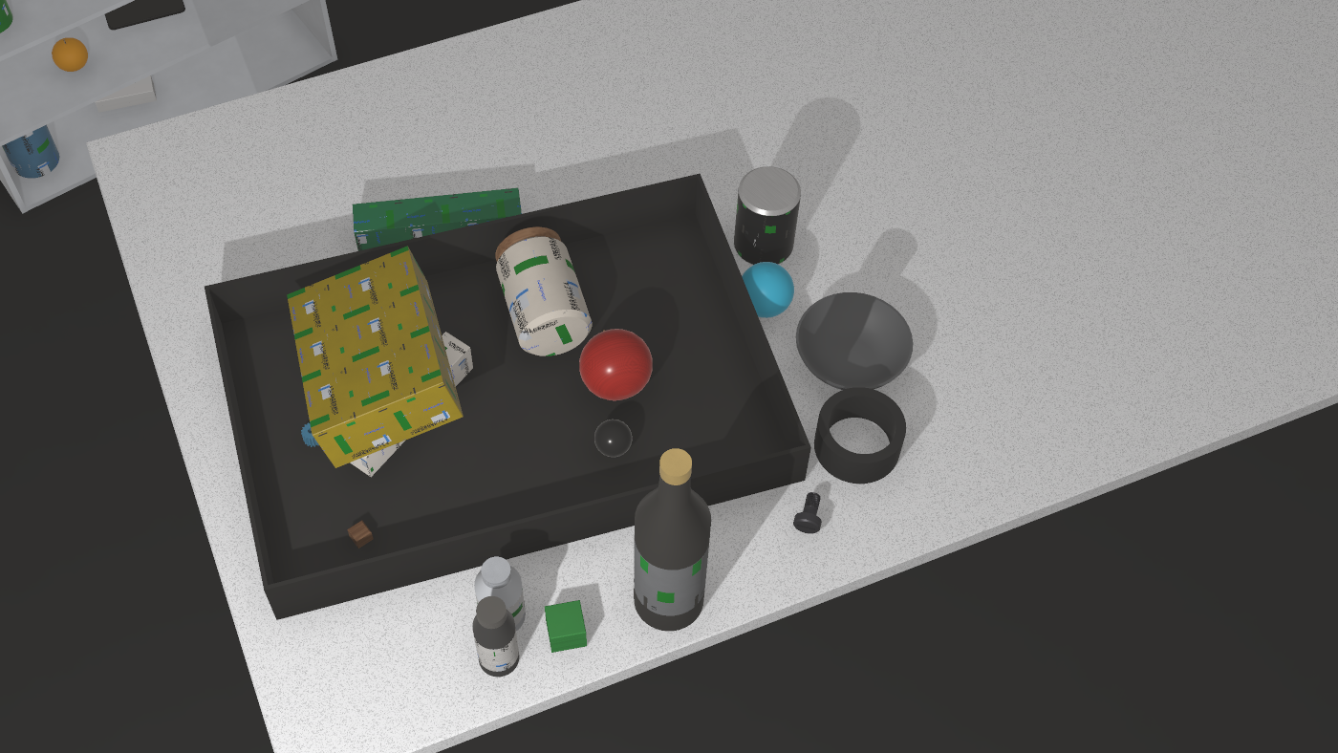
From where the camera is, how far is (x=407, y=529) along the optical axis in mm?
1845

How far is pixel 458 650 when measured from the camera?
1774 millimetres

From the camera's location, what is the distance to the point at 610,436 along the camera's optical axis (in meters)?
1.867

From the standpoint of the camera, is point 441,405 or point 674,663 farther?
point 674,663

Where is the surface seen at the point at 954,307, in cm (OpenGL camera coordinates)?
(34.5, 8.4, -202.5)

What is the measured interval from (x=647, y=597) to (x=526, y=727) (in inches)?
37.49

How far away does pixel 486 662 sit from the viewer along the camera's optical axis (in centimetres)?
173.1

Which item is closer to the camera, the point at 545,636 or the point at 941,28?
the point at 545,636

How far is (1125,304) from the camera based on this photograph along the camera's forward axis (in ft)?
6.669

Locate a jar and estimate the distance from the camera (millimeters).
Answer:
(542, 291), 1914 millimeters

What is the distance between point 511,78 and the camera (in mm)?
2206

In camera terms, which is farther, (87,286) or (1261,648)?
(87,286)

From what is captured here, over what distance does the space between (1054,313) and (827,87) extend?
442 millimetres

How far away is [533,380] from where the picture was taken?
1.952 m

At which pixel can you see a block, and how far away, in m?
[359,534], 1.819 m

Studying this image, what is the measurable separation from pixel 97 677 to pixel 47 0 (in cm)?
117.6

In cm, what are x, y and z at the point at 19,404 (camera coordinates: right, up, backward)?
(-112.8, -4.9, -290.5)

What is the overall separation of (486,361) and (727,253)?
311 mm

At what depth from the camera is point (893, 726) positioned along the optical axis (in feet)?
8.618
